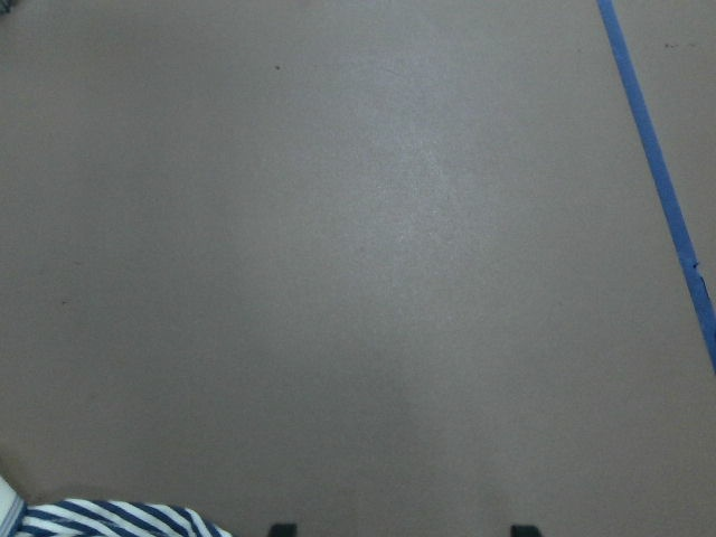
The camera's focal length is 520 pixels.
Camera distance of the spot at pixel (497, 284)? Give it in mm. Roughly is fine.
272 mm
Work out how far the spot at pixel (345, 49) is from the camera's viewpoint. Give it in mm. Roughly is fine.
319 mm
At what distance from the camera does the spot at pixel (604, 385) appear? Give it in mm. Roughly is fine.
256 mm
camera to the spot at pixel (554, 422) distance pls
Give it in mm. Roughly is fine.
249 mm
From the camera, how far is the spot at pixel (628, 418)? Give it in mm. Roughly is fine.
251 mm
